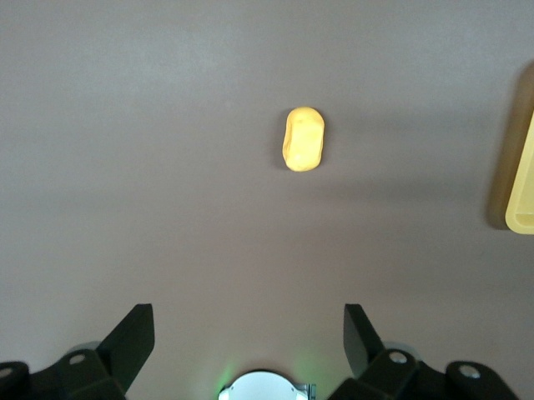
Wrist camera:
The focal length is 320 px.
<question>How long is the potato from one end to the other?</question>
<answer>Approximately 0.094 m.</answer>
<question>Width of the potato greater than 0.03 m?</question>
<answer>Yes</answer>
<question>Along the viewing direction, how far away is the potato?</question>
<answer>Approximately 0.455 m.</answer>
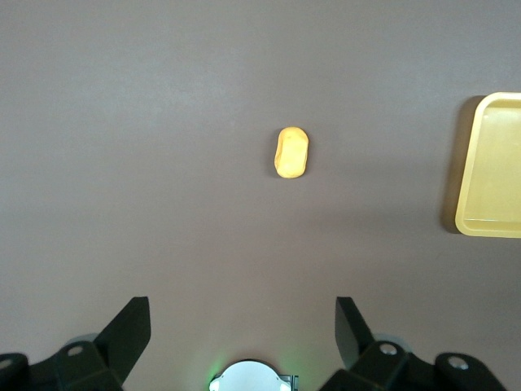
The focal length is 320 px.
<question>Along the viewing direction, how far away is the tray?</question>
<answer>Approximately 0.594 m.</answer>
